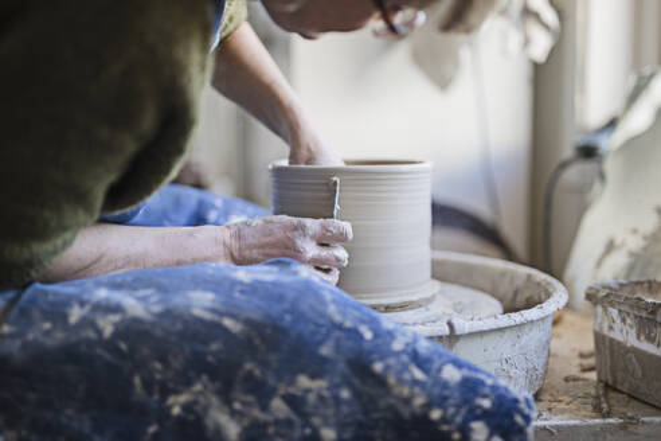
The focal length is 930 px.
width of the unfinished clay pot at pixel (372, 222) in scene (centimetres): 17.6
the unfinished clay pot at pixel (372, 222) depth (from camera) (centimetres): 108.3
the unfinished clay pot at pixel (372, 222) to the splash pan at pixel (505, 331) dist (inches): 7.9
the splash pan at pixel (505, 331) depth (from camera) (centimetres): 99.3
